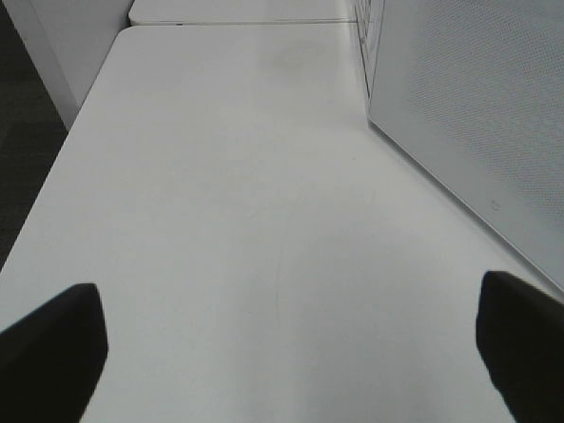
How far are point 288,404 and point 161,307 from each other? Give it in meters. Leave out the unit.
0.132
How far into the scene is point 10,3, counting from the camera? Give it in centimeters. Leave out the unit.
48.0
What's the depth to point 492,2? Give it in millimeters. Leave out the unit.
332
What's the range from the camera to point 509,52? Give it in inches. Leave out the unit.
13.3
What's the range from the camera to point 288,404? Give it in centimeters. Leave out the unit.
34.6
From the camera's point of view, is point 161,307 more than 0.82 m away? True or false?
False
